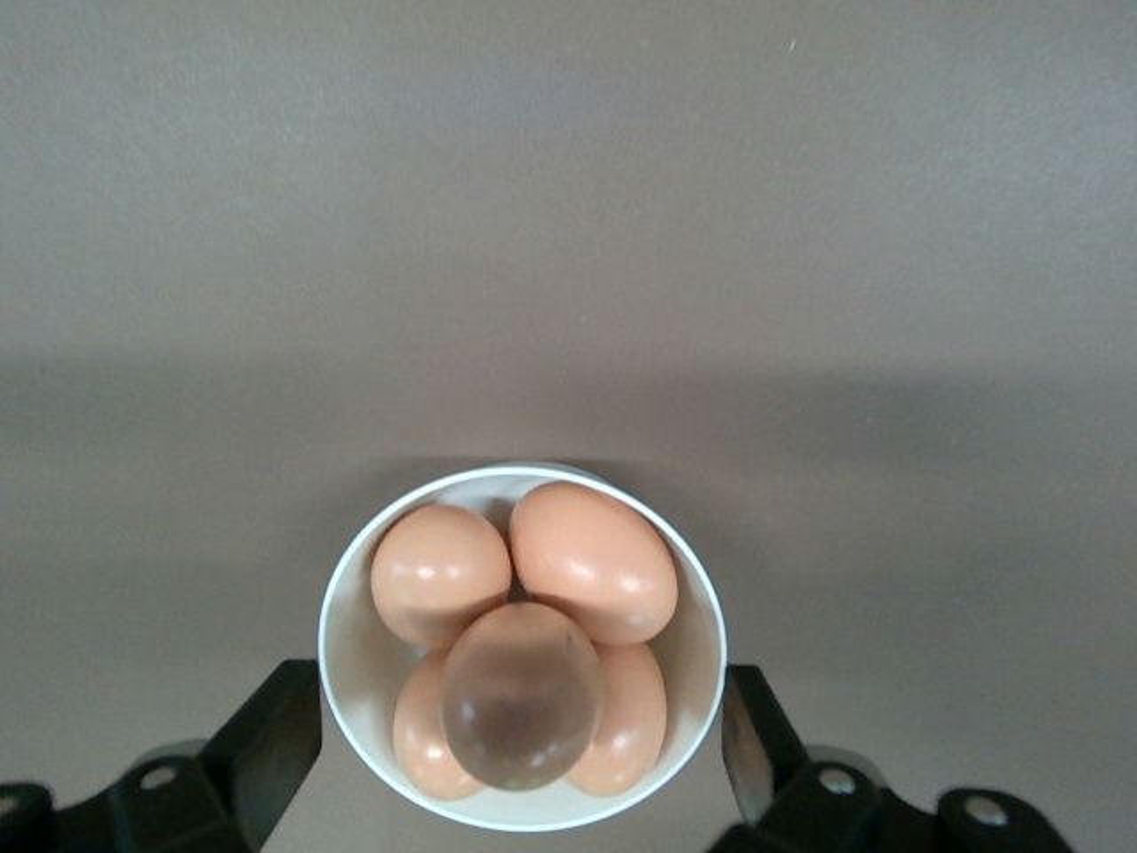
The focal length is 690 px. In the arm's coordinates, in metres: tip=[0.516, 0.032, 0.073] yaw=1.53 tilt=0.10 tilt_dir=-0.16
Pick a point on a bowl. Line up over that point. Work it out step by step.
Bowl: at (365, 661)
Spot straight below the gripper: (528, 670)
Gap right in the picture ≈ -0.053 m
Gap up in the picture ≈ -0.020 m
Picture right, in the arm's axes = (cos(yaw), sin(yaw)) = (cos(1.53), sin(1.53)) = (0.041, 0.999)
Picture up, in the arm's axes = (-sin(yaw), cos(yaw)) = (-0.999, 0.041)
Move = gap right · picture right + gap up · picture up = -0.053 · (0.041, 0.999) + (-0.020) · (-0.999, 0.041) = (0.018, -0.054) m
Goal = tip + move = (0.516, 0.032) + (0.018, -0.054) = (0.534, -0.022) m
Distance to move = √(0.018² + (-0.054)²) = 0.057 m
Lined up to begin with (within 0.02 m)? 0.057 ≥ 0.02, so no
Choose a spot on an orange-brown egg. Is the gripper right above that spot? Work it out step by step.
Orange-brown egg: at (622, 754)
Spot straight below the gripper: (528, 670)
Gap right in the picture ≈ 0.025 m
Gap up in the picture ≈ -0.041 m
Picture right, in the arm's axes = (cos(yaw), sin(yaw)) = (cos(1.53), sin(1.53)) = (0.041, 0.999)
Picture up, in the arm's axes = (-sin(yaw), cos(yaw)) = (-0.999, 0.041)
Move = gap right · picture right + gap up · picture up = 0.025 · (0.041, 0.999) + (-0.041) · (-0.999, 0.041) = (0.042, 0.023) m
Goal = tip + move = (0.516, 0.032) + (0.042, 0.023) = (0.558, 0.055) m
Distance to move = √(0.042² + 0.023²) = 0.048 m
Lined up (within 0.02 m)? 0.048 ≥ 0.02, so no
